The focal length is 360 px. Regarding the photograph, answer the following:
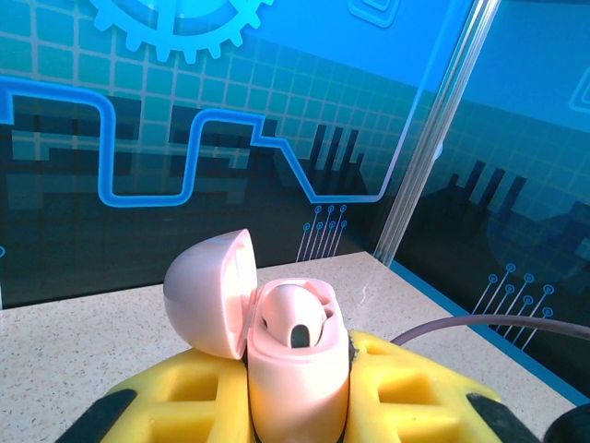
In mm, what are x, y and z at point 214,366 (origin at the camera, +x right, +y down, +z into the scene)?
(-15, 28, 68)

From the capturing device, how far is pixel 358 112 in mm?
684

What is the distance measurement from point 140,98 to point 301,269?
45.0 cm

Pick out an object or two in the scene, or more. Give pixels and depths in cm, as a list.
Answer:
- charging case (297, 369): 6.1 cm
- lid (210, 291): 6.2 cm

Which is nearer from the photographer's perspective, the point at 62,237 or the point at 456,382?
the point at 456,382

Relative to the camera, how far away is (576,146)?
2.041 feet

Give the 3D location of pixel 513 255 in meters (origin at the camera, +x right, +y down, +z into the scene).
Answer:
(0.436, 0.068, 0.712)

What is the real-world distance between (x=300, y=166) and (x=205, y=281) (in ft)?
2.008

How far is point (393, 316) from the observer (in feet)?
2.252

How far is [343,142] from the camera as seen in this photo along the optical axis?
69.8 cm

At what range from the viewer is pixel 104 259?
0.525 metres

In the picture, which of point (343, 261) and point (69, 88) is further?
point (343, 261)

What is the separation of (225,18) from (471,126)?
21.86 inches

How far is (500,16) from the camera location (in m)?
0.706

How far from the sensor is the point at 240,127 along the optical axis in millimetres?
556

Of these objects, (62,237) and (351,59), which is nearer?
(62,237)

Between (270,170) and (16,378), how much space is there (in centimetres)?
44.1

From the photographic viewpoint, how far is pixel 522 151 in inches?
27.12
